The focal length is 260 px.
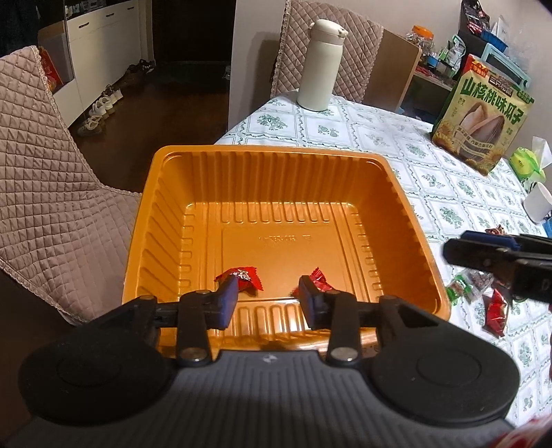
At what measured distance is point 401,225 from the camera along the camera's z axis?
0.822ft

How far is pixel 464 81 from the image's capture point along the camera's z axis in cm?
35.2

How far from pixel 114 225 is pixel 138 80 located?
216.2cm

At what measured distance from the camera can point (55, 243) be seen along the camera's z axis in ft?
1.674

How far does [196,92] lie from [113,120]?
0.750m

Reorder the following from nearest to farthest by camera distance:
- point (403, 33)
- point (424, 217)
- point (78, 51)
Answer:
point (424, 217) → point (403, 33) → point (78, 51)

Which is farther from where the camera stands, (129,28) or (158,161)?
(129,28)

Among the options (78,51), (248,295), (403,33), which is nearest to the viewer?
(248,295)

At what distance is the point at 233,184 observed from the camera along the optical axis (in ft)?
0.949

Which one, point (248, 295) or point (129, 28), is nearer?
point (248, 295)

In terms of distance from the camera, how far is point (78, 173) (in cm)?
58.4

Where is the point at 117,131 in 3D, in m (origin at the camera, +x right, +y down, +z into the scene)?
(-1.102, -0.628, 1.556)

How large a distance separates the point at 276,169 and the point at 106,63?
7.709 feet

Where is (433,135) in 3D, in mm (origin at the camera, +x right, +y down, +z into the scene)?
(388, -196, 497)

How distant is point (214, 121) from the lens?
170.5cm

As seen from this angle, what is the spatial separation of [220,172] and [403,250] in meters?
0.215

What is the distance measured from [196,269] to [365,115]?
1.552 feet

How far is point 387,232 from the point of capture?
0.881 ft

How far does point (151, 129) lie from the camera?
1593 millimetres

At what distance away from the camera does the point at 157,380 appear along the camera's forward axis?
4.7 cm

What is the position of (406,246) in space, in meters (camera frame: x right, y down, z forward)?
(0.142, 0.029, 0.240)

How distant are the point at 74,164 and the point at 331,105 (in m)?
0.689

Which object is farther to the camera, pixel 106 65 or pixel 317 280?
pixel 106 65
